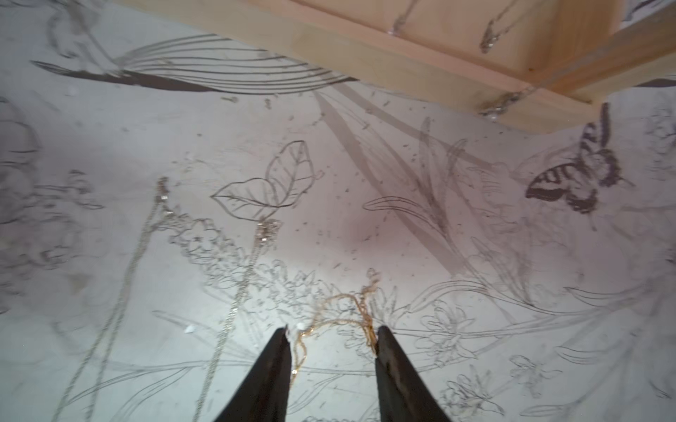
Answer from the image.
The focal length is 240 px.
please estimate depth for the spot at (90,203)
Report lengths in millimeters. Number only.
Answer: 141
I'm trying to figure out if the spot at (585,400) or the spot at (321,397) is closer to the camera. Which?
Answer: spot at (321,397)
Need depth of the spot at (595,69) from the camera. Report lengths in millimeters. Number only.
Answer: 126
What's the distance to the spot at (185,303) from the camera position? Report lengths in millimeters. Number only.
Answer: 150
